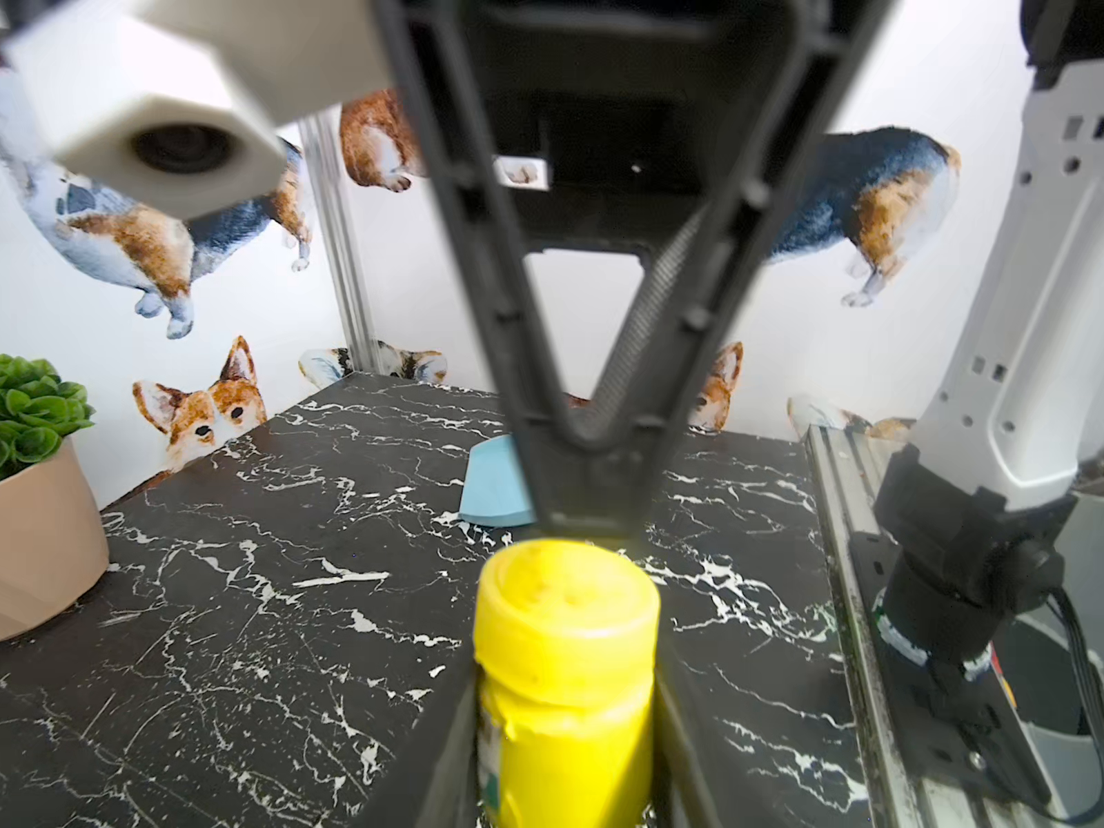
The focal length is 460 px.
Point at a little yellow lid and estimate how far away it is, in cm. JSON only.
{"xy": [568, 602], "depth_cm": 7.6}
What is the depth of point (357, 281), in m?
0.745
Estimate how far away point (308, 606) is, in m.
0.378
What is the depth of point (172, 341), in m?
0.543
